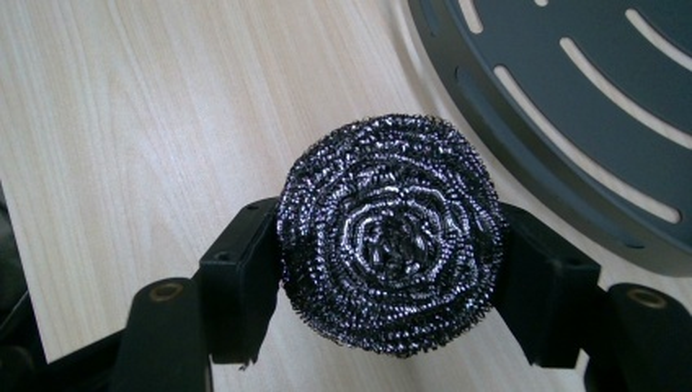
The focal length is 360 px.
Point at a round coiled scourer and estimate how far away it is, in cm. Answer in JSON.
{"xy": [390, 221], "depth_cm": 7.1}
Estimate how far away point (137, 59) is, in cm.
19.3
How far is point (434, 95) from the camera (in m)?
0.19
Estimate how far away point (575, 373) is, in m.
0.17
